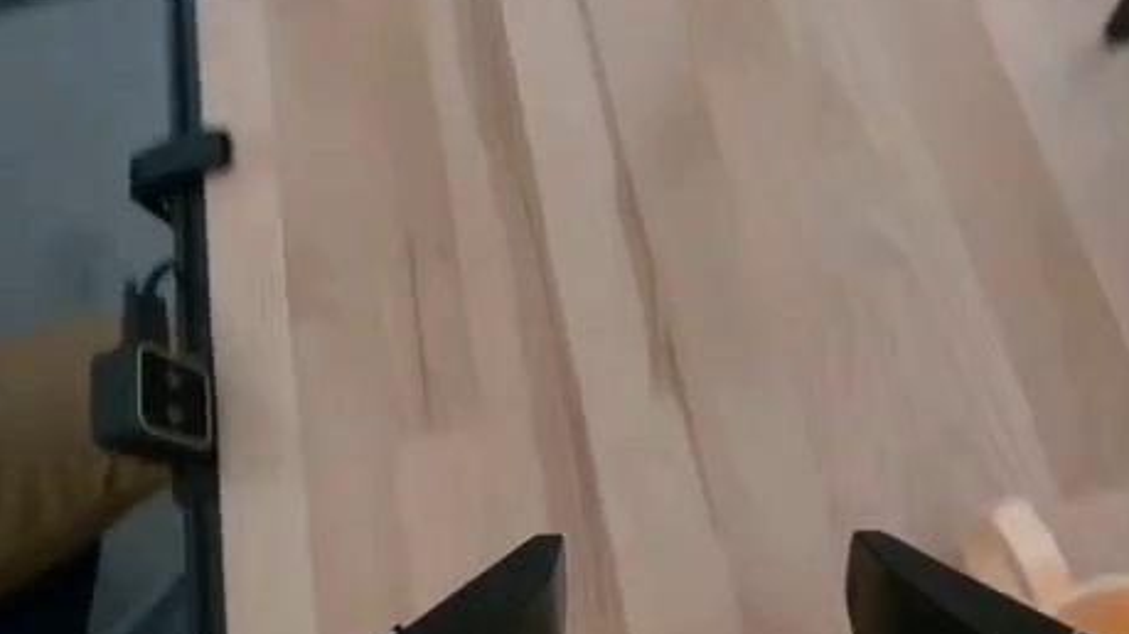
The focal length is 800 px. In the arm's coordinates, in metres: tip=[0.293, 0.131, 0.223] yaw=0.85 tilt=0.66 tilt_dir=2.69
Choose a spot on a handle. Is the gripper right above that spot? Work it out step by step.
Handle: pixel (1014, 561)
Going straight down, the gripper lands at: (768, 623)
Gap right in the image ≈ 0.080 m
Gap up in the image ≈ 0.016 m
Image right, in the arm's axes = (cos(yaw), sin(yaw)) = (cos(0.85), sin(0.85)) = (0.660, 0.751)
Image up, in the arm's axes = (-sin(yaw), cos(yaw)) = (-0.751, 0.660)
Move = gap right × image right + gap up × image up = 0.080 × (0.660, 0.751) + 0.016 × (-0.751, 0.660) = (0.041, 0.071) m
Target = tip + move = (0.293, 0.131) + (0.041, 0.071) = (0.334, 0.202) m
Distance to move = √(0.041² + 0.071²) = 0.082 m
Lined up (within 0.02 m)? 0.082 ≥ 0.02, so no
